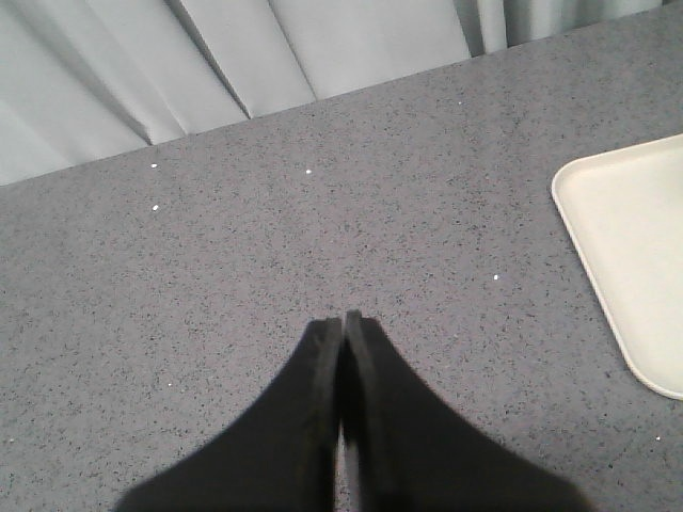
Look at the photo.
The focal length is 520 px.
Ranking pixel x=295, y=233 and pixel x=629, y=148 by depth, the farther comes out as pixel x=295, y=233.
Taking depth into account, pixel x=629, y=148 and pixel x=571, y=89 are 4.4in apart.
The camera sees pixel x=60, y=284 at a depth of 22.8in.
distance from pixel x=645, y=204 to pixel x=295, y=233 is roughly 12.3in
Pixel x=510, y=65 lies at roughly 23.1in from the camera.
